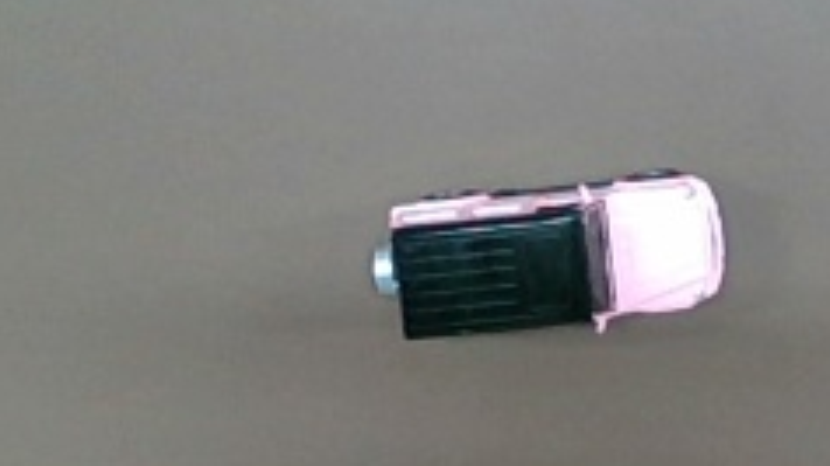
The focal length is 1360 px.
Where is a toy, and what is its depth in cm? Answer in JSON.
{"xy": [481, 261], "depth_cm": 49.4}
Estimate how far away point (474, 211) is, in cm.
50.8
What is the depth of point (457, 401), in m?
0.554
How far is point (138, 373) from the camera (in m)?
0.557
